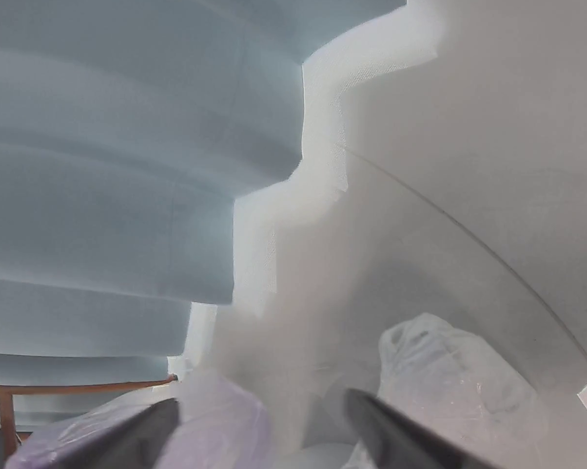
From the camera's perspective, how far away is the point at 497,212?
0.508 ft

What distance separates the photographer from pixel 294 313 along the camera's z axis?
0.27m

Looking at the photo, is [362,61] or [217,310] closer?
[362,61]

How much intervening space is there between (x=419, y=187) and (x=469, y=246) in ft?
0.21

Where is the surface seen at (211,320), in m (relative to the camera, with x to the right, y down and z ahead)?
(-0.141, 0.145, 0.404)

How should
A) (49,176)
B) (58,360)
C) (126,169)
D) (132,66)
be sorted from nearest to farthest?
(132,66)
(49,176)
(126,169)
(58,360)

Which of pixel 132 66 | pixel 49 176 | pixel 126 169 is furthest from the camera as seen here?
pixel 126 169

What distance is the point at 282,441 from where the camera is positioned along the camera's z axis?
0.24m

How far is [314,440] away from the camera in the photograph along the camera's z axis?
20.8 cm

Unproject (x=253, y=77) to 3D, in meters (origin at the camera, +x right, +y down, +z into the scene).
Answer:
(-0.036, -0.155, 0.232)

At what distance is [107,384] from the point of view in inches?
14.63

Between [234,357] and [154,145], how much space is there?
29.3 centimetres

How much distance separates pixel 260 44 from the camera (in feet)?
0.81

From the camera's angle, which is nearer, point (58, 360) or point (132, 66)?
point (132, 66)

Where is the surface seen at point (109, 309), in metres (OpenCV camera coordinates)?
(-0.288, 0.110, 0.324)

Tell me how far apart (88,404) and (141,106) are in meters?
0.70

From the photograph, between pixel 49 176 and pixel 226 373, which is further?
pixel 226 373

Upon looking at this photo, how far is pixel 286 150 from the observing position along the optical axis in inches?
9.88

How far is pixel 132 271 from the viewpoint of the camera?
9.27 inches

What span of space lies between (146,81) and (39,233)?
17.5 centimetres

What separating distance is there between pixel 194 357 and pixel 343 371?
34.4 cm

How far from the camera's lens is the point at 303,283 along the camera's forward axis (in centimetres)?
27.5

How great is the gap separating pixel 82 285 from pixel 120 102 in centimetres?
17.7
